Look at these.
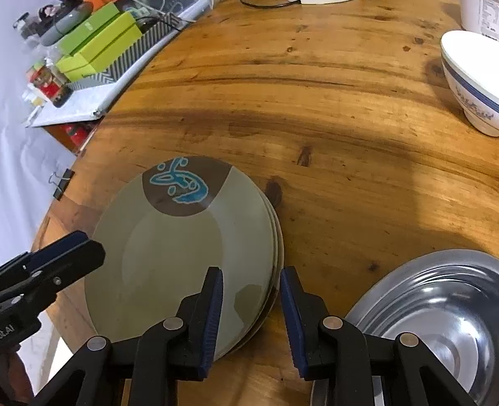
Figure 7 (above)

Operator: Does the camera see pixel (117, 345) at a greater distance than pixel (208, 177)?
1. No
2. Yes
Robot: 1
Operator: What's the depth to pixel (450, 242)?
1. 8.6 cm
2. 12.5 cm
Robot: 2
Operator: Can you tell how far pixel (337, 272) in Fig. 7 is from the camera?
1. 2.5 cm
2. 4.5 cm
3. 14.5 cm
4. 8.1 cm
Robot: 3
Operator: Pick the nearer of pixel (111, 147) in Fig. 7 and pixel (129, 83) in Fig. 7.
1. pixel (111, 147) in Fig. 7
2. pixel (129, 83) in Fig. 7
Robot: 1
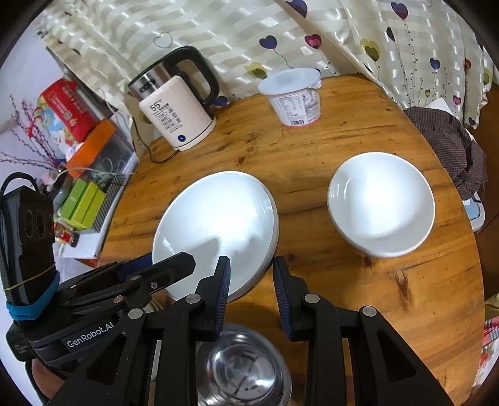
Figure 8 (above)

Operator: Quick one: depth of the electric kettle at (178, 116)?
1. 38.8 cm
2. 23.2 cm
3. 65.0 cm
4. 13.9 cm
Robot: 1
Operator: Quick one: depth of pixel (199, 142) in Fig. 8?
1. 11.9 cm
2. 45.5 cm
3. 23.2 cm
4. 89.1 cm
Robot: 2
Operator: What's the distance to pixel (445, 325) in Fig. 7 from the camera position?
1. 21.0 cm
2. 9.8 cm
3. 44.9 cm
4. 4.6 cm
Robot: 2
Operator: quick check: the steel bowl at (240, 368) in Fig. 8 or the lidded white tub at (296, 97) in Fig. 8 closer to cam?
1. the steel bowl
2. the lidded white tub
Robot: 1
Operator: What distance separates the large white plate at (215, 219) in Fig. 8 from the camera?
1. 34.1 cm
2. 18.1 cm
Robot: 2
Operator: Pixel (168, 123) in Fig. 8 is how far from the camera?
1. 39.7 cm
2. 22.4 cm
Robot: 1
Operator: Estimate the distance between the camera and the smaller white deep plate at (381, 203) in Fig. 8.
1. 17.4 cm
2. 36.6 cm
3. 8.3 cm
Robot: 1
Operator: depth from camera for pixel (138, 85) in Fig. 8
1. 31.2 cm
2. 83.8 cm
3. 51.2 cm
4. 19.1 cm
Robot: 1
